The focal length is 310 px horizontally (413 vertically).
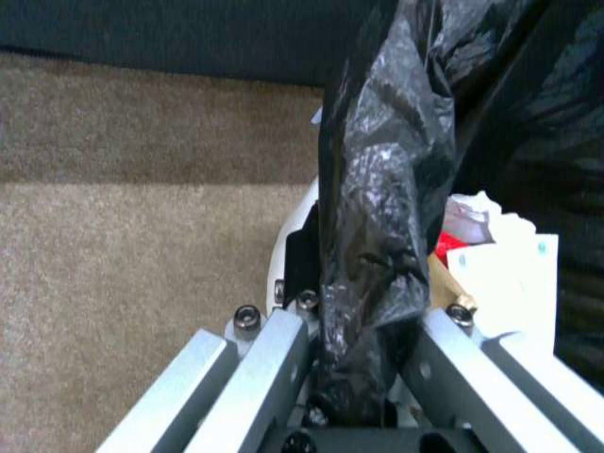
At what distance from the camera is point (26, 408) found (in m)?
0.31

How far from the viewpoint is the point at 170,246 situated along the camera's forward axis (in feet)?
1.28

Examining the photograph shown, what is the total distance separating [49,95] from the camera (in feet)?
1.29

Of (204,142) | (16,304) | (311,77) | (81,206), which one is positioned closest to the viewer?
(311,77)

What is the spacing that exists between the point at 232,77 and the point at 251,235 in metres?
0.20

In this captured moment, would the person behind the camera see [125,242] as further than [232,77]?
Yes

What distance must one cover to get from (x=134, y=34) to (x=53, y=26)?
50mm

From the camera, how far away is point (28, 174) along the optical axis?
0.36 meters

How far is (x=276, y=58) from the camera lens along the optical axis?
0.25 m

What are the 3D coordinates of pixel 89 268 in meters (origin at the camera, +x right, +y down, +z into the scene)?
(-0.246, 0.038, 0.356)

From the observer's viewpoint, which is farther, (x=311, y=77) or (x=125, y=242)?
(x=125, y=242)

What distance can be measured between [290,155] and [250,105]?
87mm

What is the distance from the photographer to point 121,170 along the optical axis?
39.6 centimetres

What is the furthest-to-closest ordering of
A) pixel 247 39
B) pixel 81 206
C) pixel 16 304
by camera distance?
pixel 81 206 → pixel 16 304 → pixel 247 39

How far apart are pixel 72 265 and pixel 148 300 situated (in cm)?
9.0

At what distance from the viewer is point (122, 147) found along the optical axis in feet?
1.32

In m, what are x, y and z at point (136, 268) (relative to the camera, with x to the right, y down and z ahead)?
(-0.198, 0.040, 0.371)

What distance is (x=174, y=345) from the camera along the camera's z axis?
1.186ft

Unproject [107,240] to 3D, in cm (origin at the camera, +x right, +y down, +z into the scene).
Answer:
(-23.3, 1.5, 36.9)

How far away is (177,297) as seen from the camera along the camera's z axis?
37.6 centimetres

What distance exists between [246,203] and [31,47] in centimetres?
25.8

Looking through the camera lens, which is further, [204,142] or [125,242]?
[204,142]

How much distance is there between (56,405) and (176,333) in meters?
0.12
